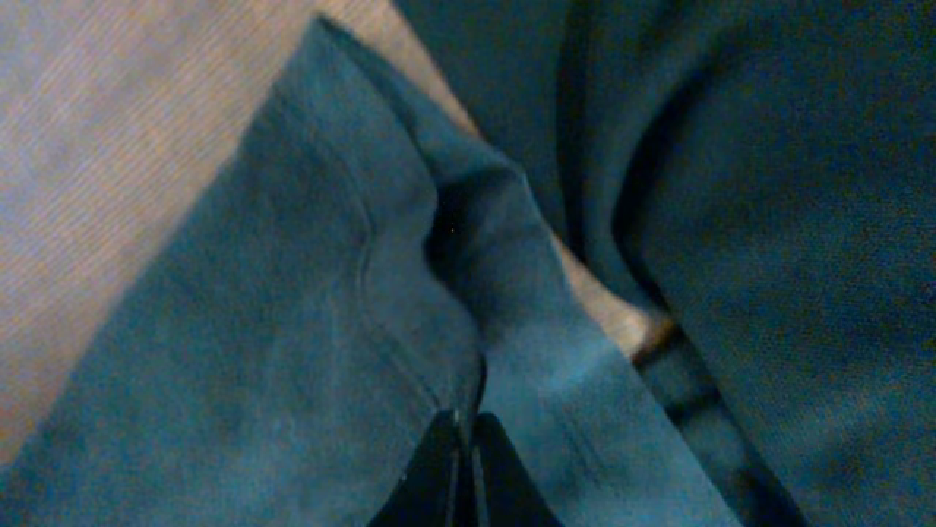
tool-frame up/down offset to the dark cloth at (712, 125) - up: 55mm
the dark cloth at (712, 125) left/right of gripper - right
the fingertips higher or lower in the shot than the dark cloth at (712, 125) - lower
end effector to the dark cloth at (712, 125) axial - 37mm
